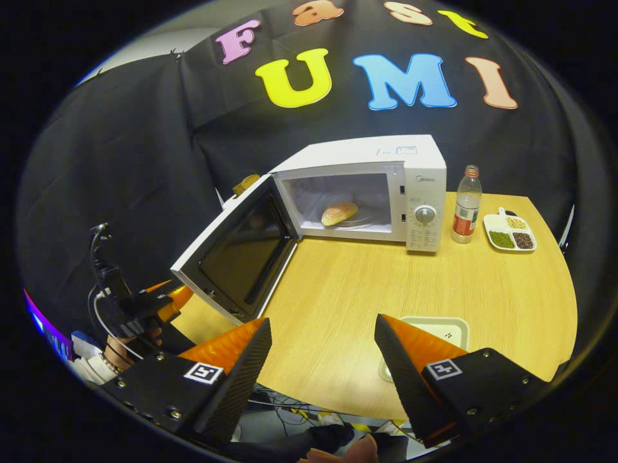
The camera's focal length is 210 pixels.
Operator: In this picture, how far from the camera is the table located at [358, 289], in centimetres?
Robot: About 42.8 cm from the camera.
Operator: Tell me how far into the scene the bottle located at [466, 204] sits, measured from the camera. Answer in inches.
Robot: The camera is 14.2 in from the bottle located at [466, 204].
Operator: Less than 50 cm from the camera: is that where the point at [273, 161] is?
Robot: no
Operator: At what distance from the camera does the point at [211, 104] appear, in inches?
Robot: About 31.4 in from the camera.
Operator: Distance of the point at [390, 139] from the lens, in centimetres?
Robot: 51.1 cm or so.
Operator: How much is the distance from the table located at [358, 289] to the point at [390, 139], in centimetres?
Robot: About 47.4 cm apart.
